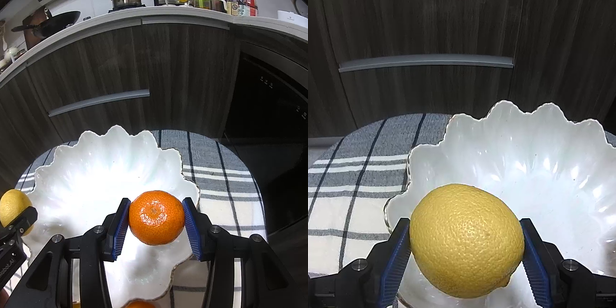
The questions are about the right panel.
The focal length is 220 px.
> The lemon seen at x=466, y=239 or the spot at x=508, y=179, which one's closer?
the lemon seen at x=466, y=239
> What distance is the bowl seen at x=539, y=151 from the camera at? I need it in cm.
26.7 cm
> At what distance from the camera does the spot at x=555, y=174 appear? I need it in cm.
25.9 cm
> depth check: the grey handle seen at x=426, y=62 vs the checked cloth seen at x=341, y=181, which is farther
the grey handle
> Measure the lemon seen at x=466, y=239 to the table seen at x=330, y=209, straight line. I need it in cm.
22.0 cm
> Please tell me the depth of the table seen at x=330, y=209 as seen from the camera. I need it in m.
0.229 m
